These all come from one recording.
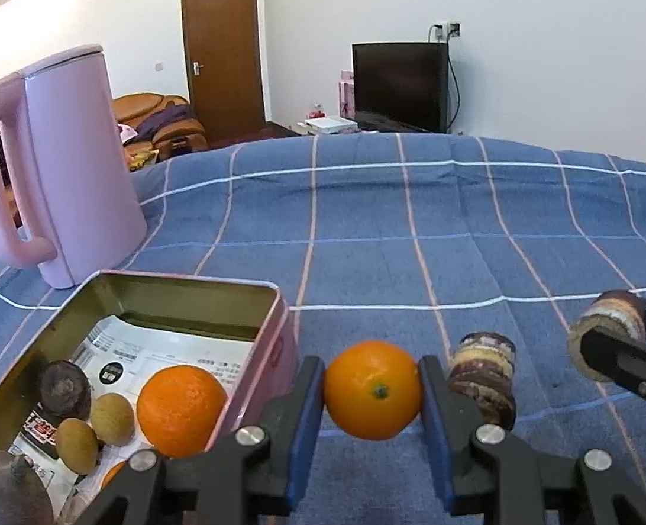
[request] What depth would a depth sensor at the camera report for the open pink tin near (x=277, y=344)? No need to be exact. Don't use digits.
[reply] One hundred sixty-eight millimetres.
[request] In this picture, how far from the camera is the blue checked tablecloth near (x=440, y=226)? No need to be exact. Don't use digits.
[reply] Three hundred thirteen millimetres.
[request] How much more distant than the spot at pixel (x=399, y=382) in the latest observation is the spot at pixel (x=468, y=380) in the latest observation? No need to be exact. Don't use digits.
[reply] Forty-three millimetres.
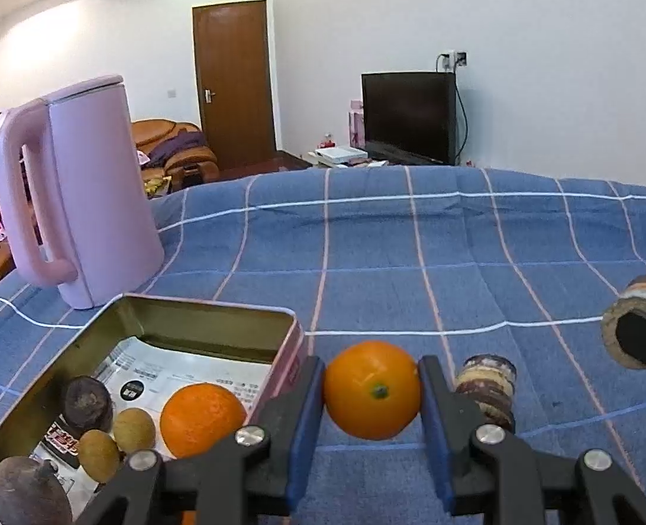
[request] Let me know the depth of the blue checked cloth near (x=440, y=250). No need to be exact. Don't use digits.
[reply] Three hundred thirty-three millimetres.
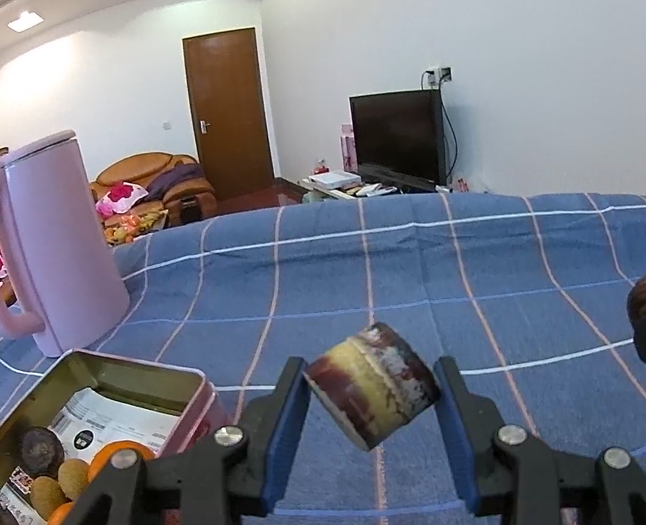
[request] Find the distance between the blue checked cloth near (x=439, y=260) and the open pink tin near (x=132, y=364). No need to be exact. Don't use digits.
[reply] Two hundred seventy-five millimetres.
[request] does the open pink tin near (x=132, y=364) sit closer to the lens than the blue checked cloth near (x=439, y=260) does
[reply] Yes.
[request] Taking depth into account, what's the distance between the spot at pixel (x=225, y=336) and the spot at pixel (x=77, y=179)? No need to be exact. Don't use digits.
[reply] Two hundred thirty millimetres.
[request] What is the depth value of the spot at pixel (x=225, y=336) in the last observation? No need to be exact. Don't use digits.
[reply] Three hundred millimetres.
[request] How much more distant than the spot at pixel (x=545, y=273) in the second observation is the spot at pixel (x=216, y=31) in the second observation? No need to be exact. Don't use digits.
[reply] Three thousand one hundred forty-two millimetres.
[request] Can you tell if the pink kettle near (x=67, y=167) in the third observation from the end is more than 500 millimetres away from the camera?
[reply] No.
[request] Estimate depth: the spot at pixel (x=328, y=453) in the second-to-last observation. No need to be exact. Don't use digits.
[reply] One hundred sixty-six millimetres.
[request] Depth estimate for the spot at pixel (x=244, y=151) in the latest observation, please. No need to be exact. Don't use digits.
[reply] Four thousand one hundred sixty-eight millimetres.
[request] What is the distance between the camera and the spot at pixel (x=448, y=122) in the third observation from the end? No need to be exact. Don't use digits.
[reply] One thousand five hundred sixty-three millimetres.
